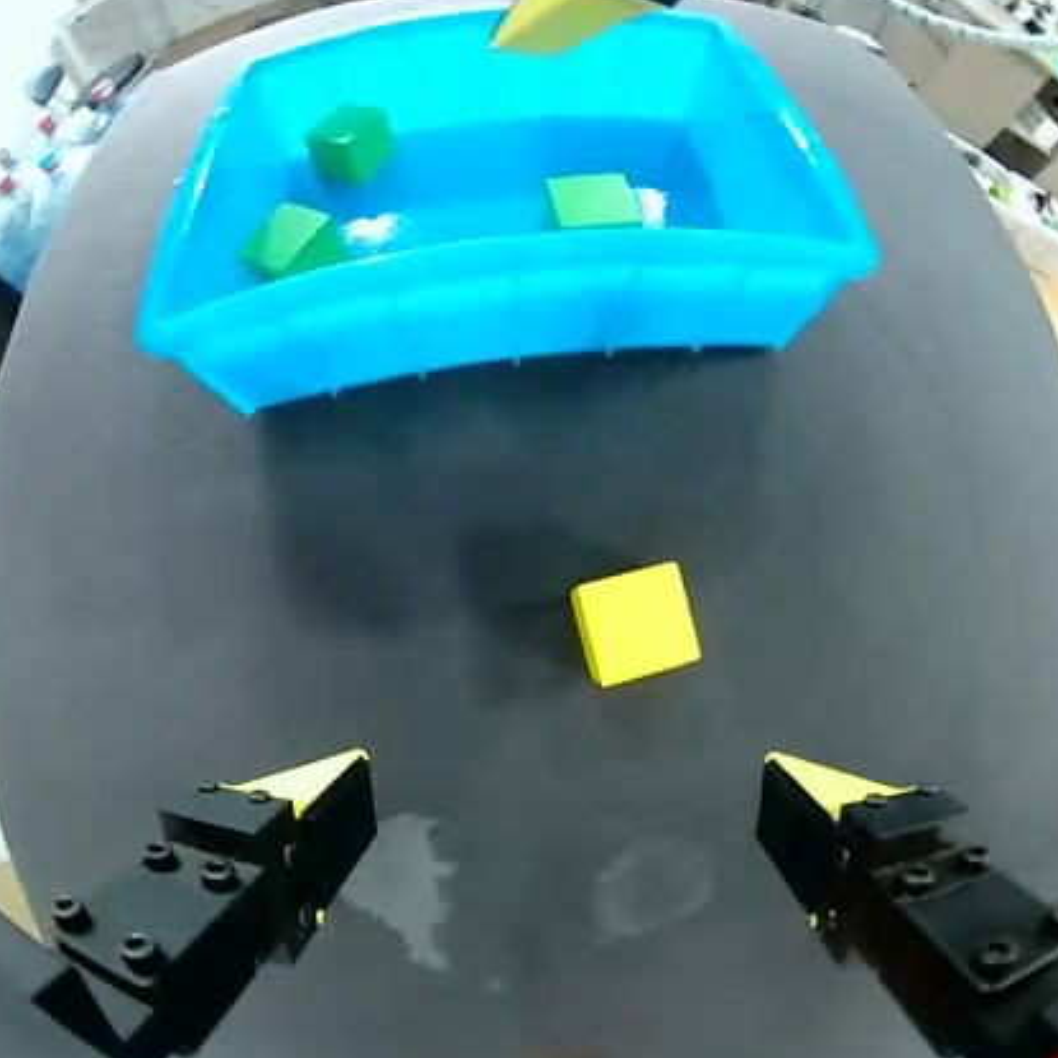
Width of the yellow cube seen at (633,618) please. No need to be exact. Spell it out. -> three centimetres
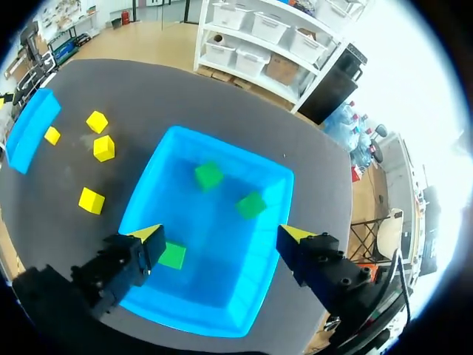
Width of the green plastic cube seen at (209,175) please. No need to be exact. Spell it out. -> three centimetres
